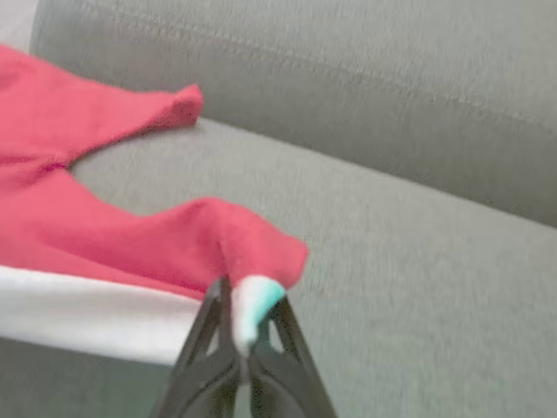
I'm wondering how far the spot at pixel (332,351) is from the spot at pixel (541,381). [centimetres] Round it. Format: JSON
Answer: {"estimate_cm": 10}
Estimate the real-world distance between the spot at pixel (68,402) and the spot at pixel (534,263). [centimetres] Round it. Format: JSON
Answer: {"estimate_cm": 24}
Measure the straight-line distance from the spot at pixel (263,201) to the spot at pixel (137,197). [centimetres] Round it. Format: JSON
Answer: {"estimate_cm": 6}
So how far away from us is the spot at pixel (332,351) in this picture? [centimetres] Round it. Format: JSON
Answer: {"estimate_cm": 20}
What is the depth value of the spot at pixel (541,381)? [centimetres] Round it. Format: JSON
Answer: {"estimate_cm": 22}
